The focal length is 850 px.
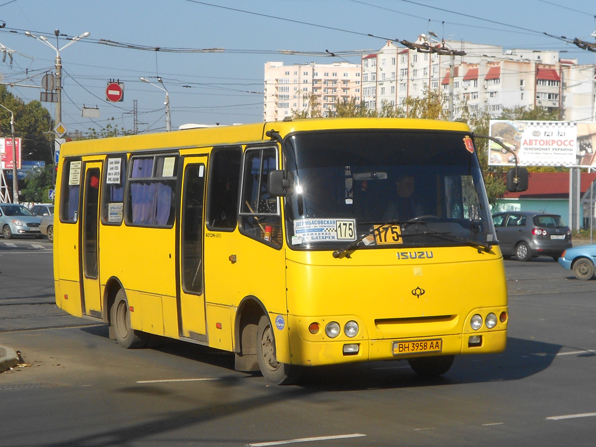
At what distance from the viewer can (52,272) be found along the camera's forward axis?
2381cm

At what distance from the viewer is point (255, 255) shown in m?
8.29

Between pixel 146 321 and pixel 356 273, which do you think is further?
pixel 146 321

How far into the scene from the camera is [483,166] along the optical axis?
61.8 m

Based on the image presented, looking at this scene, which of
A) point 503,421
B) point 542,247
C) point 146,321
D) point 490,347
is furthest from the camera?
point 542,247

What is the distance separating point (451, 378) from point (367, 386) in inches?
42.2

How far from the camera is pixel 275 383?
832 centimetres

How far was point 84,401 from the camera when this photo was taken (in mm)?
7621

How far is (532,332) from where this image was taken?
12.7 metres

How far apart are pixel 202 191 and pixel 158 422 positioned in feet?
10.8

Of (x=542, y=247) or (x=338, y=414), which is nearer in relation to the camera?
(x=338, y=414)

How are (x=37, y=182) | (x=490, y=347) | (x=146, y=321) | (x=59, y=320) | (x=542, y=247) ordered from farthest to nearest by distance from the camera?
(x=37, y=182)
(x=542, y=247)
(x=59, y=320)
(x=146, y=321)
(x=490, y=347)

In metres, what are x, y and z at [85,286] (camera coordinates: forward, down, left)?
(12.20, 0.90, 3.04)

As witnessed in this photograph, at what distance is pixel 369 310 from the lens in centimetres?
764

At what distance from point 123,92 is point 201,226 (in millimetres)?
29216

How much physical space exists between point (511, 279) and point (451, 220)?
15.0 m

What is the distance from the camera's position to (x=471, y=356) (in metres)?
10.6

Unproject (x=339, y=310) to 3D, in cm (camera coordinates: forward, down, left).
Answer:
(757, 78, -37)

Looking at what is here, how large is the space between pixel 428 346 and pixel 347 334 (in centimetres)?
79

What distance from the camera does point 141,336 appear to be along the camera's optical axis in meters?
11.2

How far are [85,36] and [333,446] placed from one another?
28.9 meters

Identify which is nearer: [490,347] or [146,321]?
[490,347]

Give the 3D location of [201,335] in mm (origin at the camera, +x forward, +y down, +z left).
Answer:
(9398, 1238, 1065)
